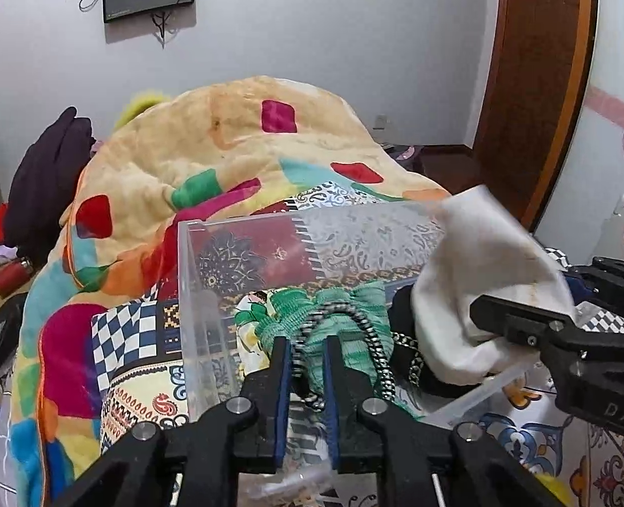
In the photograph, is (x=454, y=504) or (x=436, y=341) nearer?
(x=454, y=504)

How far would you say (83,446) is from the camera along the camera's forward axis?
0.227 meters

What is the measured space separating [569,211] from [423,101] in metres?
1.190

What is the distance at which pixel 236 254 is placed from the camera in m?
0.212

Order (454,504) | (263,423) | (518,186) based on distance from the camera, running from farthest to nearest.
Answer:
(518,186) → (263,423) → (454,504)

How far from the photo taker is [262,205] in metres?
0.352

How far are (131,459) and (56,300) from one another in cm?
49.2

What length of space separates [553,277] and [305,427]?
0.517ft

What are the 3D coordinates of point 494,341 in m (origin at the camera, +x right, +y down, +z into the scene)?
(0.092, 0.043, 0.132)

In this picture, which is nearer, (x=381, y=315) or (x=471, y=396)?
(x=471, y=396)

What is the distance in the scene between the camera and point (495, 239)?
0.424 ft

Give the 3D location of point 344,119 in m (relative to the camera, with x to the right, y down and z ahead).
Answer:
(0.087, -0.358, 0.768)

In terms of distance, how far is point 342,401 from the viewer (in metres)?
0.081

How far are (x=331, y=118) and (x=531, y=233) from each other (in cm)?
112.2

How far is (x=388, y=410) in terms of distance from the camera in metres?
0.074

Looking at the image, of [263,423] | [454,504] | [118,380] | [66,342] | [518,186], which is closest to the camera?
[454,504]

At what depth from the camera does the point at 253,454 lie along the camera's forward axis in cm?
6.4

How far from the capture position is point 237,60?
4.055ft

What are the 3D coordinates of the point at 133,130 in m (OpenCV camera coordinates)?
(-0.417, -0.294, 0.602)

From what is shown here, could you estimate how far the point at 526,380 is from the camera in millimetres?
182

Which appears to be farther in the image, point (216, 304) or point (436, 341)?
point (216, 304)

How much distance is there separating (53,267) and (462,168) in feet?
7.438

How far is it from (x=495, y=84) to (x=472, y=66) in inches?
8.06
